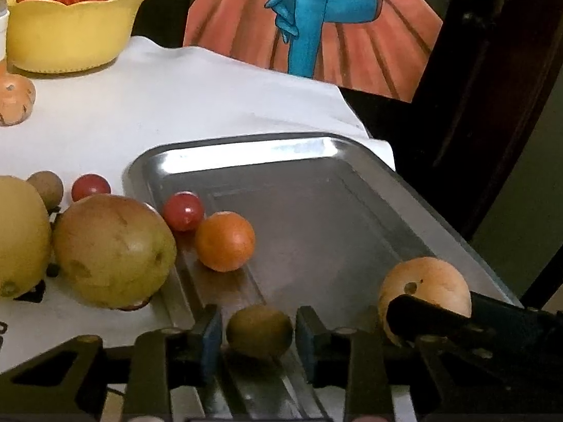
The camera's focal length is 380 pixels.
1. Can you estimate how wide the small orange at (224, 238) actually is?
About 1.3 in.
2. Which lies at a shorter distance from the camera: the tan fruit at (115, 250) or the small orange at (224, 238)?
The tan fruit.
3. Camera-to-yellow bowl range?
About 13.0 in.
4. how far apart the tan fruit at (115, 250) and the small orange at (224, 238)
About 2.5 in.
